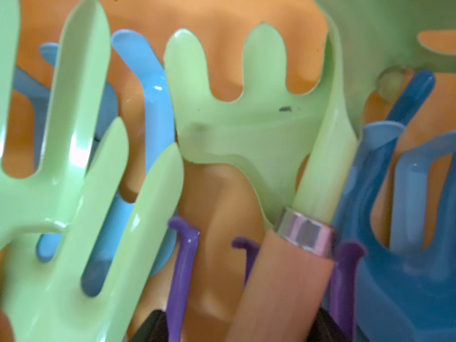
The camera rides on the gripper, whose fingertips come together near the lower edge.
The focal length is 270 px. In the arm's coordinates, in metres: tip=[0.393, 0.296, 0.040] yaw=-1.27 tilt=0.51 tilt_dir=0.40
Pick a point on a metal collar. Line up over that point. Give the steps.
Metal collar: at (307, 231)
Spot straight below the gripper: (242, 324)
Gap right in the image ≈ 0.018 m
Gap up in the image ≈ 0.034 m
Image right, in the arm's axes = (cos(yaw), sin(yaw)) = (cos(-1.27), sin(-1.27)) = (0.296, -0.955)
Image up, in the arm's axes = (-sin(yaw), cos(yaw)) = (0.955, 0.296)
Move = gap right * image right + gap up * image up = 0.018 * (0.296, -0.955) + 0.034 * (0.955, 0.296) = (0.038, -0.007) m
Goal = tip + move = (0.393, 0.296) + (0.038, -0.007) = (0.431, 0.289) m
Length of the move = sqrt(0.038^2 + (-0.007)^2) = 0.039 m
Lined up to begin with (within 0.02 m)? 0.039 >= 0.02, so no
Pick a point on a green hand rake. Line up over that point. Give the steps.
Green hand rake: at (391, 9)
Spot straight below the gripper: (242, 324)
Gap right in the image ≈ 0.049 m
Gap up in the image ≈ 0.099 m
Image right, in the arm's axes = (cos(yaw), sin(yaw)) = (cos(-1.27), sin(-1.27)) = (0.296, -0.955)
Image up, in the arm's axes = (-sin(yaw), cos(yaw)) = (0.955, 0.296)
Move = gap right * image right + gap up * image up = 0.049 * (0.296, -0.955) + 0.099 * (0.955, 0.296) = (0.109, -0.017) m
Goal = tip + move = (0.393, 0.296) + (0.109, -0.017) = (0.502, 0.279) m
Length of the move = sqrt(0.109^2 + (-0.017)^2) = 0.110 m
Lined up to begin with (within 0.02 m)? 0.110 >= 0.02, so no
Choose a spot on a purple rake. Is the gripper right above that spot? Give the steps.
Purple rake: at (175, 332)
Spot straight below the gripper: (242, 324)
Gap right in the image ≈ -0.025 m
Gap up in the image ≈ -0.008 m
Image right, in the arm's axes = (cos(yaw), sin(yaw)) = (cos(-1.27), sin(-1.27)) = (0.296, -0.955)
Image up, in the arm's axes = (-sin(yaw), cos(yaw)) = (0.955, 0.296)
Move = gap right * image right + gap up * image up = -0.025 * (0.296, -0.955) + (-0.008) * (0.955, 0.296) = (-0.015, 0.022) m
Goal = tip + move = (0.393, 0.296) + (-0.015, 0.022) = (0.378, 0.318) m
Length of the move = sqrt((-0.015)^2 + 0.022^2) = 0.027 m
Lined up (within 0.02 m)? 0.027 >= 0.02, so no
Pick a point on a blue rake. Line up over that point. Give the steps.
Blue rake: at (454, 326)
Spot straight below the gripper: (242, 324)
Gap right in the image ≈ 0.075 m
Gap up in the image ≈ -0.001 m
Image right, in the arm's axes = (cos(yaw), sin(yaw)) = (cos(-1.27), sin(-1.27)) = (0.296, -0.955)
Image up, in the arm's axes = (-sin(yaw), cos(yaw)) = (0.955, 0.296)
Move = gap right * image right + gap up * image up = 0.075 * (0.296, -0.955) + (-0.001) * (0.955, 0.296) = (0.021, -0.072) m
Goal = tip + move = (0.393, 0.296) + (0.021, -0.072) = (0.414, 0.224) m
Length of the move = sqrt(0.021^2 + (-0.072)^2) = 0.075 m
Lined up to begin with (within 0.02 m)? 0.075 >= 0.02, so no
